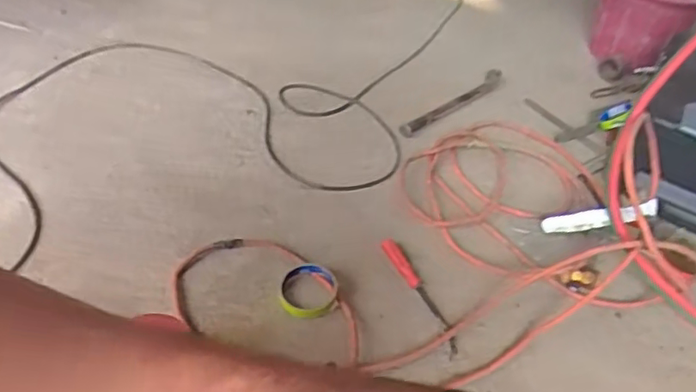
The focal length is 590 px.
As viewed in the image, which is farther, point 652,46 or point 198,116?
point 652,46

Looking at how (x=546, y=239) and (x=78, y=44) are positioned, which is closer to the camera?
(x=546, y=239)

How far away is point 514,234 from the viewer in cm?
102.2

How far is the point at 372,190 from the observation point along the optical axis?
1.068m

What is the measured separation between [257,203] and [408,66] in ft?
2.120

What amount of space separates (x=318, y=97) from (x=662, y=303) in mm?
736

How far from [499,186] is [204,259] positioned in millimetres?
551

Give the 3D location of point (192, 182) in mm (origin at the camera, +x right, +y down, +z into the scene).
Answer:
(-272, -23, 1039)

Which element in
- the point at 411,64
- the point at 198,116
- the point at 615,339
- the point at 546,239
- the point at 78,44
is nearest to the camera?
the point at 615,339

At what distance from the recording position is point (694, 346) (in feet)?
3.004

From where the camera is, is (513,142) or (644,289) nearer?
(644,289)

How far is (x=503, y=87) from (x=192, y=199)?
811 mm

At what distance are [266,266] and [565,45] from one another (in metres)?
1.079

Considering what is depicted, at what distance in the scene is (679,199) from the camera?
1077 millimetres

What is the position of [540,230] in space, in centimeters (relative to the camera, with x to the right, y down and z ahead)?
(33.0, 6.0, 102.3)

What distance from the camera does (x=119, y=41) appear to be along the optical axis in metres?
1.254

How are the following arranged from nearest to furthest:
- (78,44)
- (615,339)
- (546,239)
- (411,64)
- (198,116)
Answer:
1. (615,339)
2. (546,239)
3. (198,116)
4. (78,44)
5. (411,64)

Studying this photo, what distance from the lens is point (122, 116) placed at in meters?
1.082

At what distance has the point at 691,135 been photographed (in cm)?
101.8

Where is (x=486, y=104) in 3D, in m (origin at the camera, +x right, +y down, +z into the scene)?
(0.313, -0.206, 1.341)

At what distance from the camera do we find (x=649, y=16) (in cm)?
147.7

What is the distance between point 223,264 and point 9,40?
664 mm

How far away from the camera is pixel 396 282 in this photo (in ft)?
2.992
